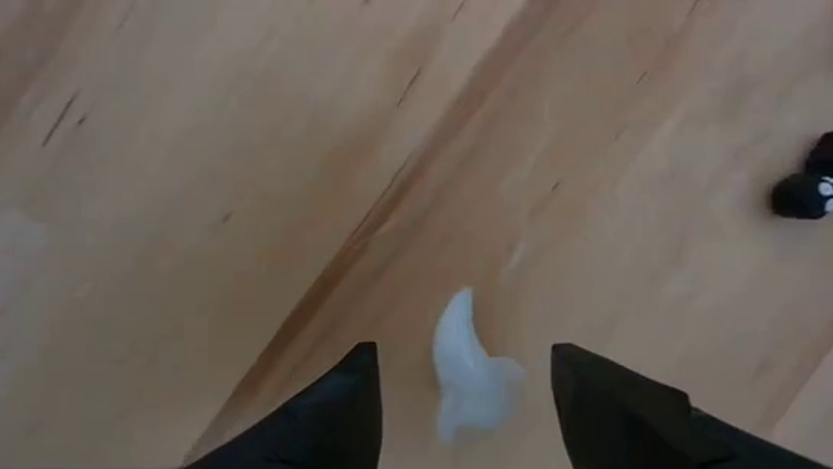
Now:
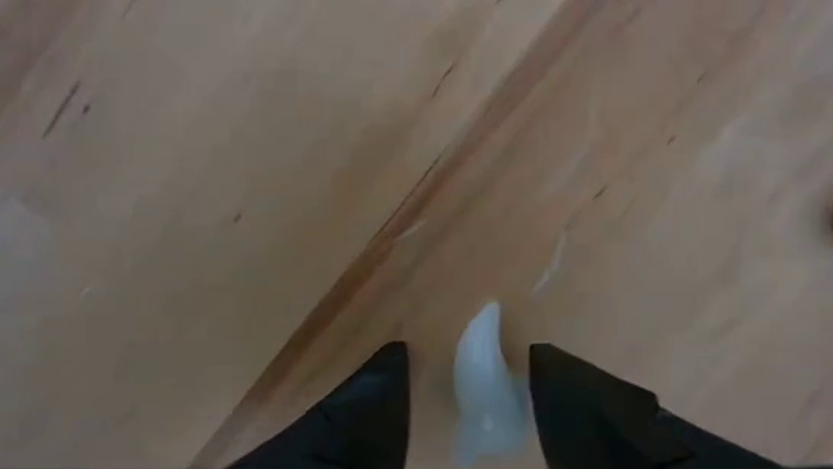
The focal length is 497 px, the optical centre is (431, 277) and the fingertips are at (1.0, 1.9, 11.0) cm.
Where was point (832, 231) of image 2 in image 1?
[767, 212]
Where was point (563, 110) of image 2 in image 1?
[518, 116]
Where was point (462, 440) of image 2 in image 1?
[443, 418]
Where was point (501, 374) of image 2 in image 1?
[476, 353]
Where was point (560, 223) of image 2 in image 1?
[522, 214]
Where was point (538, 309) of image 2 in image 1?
[507, 291]
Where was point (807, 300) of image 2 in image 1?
[752, 273]
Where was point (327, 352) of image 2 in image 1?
[312, 344]
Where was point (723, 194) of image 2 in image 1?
[668, 184]
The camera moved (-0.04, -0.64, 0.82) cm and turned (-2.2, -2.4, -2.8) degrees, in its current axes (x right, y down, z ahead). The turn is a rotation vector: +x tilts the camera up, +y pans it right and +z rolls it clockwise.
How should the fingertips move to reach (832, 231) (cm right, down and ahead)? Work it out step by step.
Same point in image 1: (767, 212)
Lens distortion: small
Without the rotation = (767, 212) rotated by (2.2, 2.4, 2.8) degrees = (804, 208)
Disparity in x = 804 - 832 = -28 px
Pixels from centre = 804 - 431 = 373 px
Depth = (focal length × move right - pixels from centre × move ahead) / disparity = (497 × (-0.04) - 373 × 0.82) / (-28) = (-19.88 - 305.86) / (-28) = -325.74 / (-28) = 11.6 cm
Right of the camera = (x - centre x) × depth / focal length = (832 - 431) × 11.6 / 497 = 9.4 cm
Down from the camera = (y - centre y) × depth / focal length = (231 - 277) × 11.6 / 497 = -1.1 cm
From the fingertips = (right, down, depth) - fingertips = (9.4, -1.1, 11.6) - (1.0, 1.9, 11.0) = (8.4, -3.0, 0.6) cm
If I closed now, would that point be between the fingertips? no
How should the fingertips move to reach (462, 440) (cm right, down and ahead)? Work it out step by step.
Same point in image 1: (443, 418)
Lens distortion: small
Without the rotation = (443, 418) rotated by (2.2, 2.4, 2.8) degrees = (457, 399)
Disparity in y = 399 - 440 = -41 px
Pixels from centre = 399 - 277 = 122 px
Depth = (focal length × move down - pixels from centre × move ahead) / disparity = (497 × (-0.64) - 122 × 0.82) / (-41) = (-318.08 - 100.04) / (-41) = -418.12 / (-41) = 10.2 cm
Right of the camera = (x - centre x) × depth / focal length = (462 - 431) × 10.2 / 497 = 0.6 cm
Down from the camera = (y - centre y) × depth / focal length = (440 - 277) × 10.2 / 497 = 3.3 cm
From the fingertips = (right, down, depth) - fingertips = (0.6, 3.3, 10.2) - (1.0, 1.9, 11.0) = (-0.4, 1.4, -0.8) cm
If I closed now, would that point be between the fingertips? maybe
